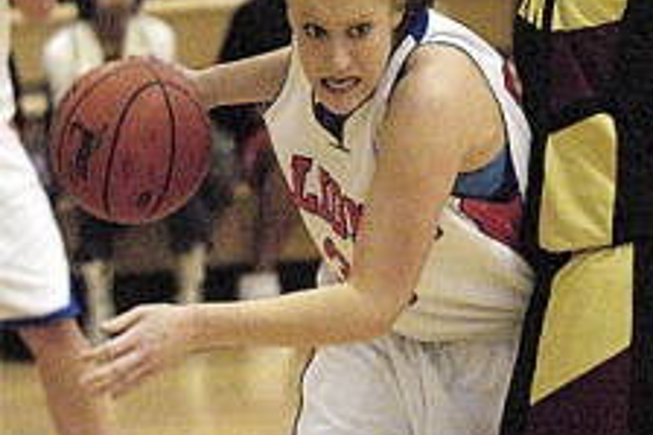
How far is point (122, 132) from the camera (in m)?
6.174
